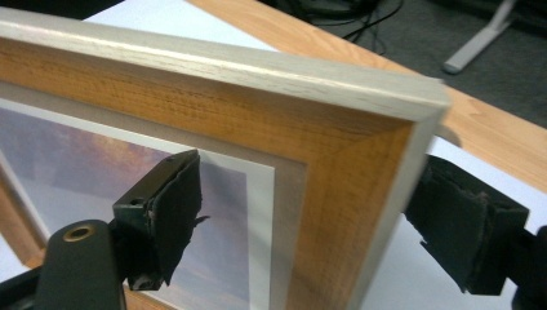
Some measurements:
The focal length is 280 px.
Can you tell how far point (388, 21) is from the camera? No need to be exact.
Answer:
1.49 meters
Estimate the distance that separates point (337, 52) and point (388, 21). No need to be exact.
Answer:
1.33 meters
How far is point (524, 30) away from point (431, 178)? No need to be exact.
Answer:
1.84 meters
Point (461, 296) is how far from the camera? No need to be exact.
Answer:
0.20 meters
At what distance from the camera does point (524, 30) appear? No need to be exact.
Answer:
1.35 meters
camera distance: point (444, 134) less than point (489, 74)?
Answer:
Yes
